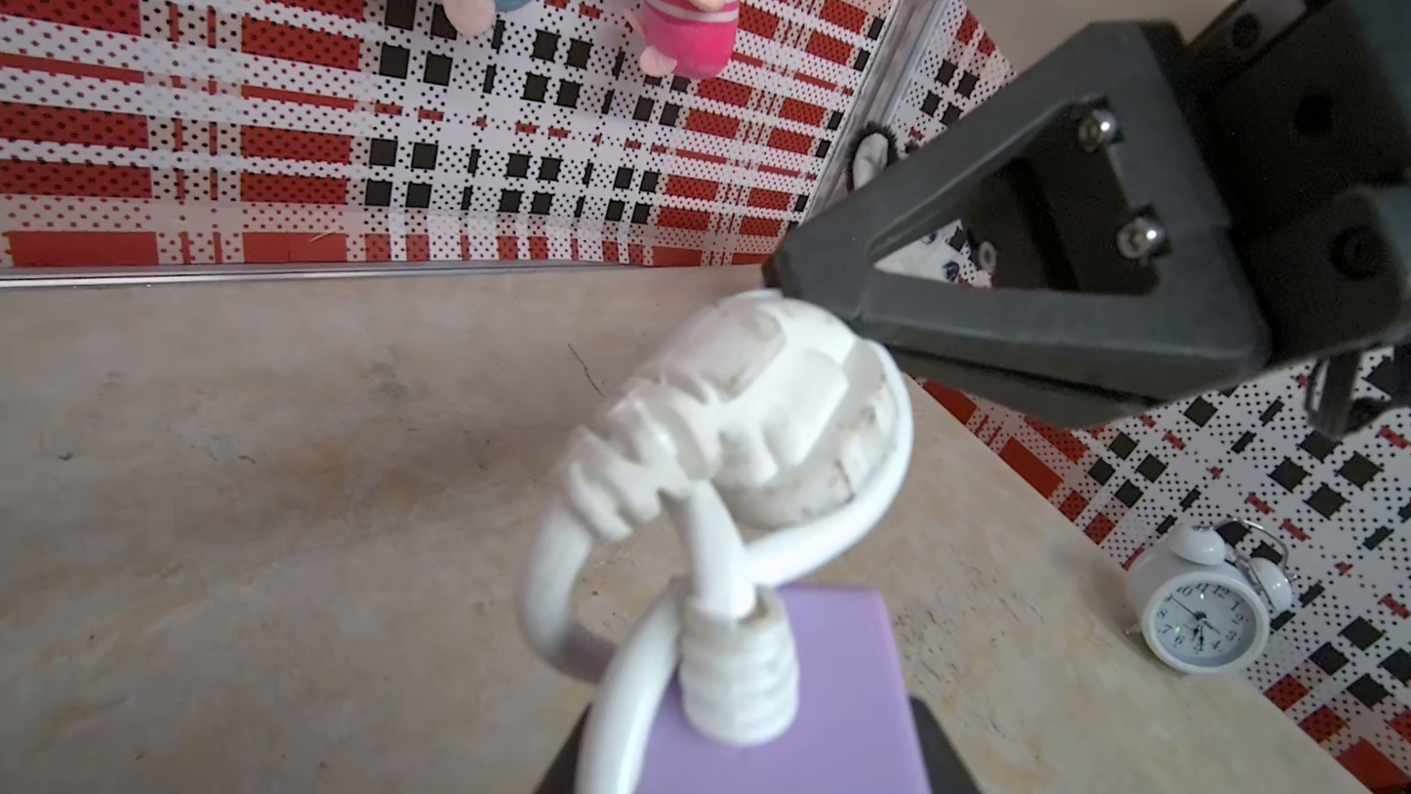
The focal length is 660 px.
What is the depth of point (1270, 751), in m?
0.484
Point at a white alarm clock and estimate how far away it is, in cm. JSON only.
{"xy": [1205, 594], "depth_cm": 48.4}
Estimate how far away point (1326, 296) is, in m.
0.108
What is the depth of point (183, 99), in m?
0.417
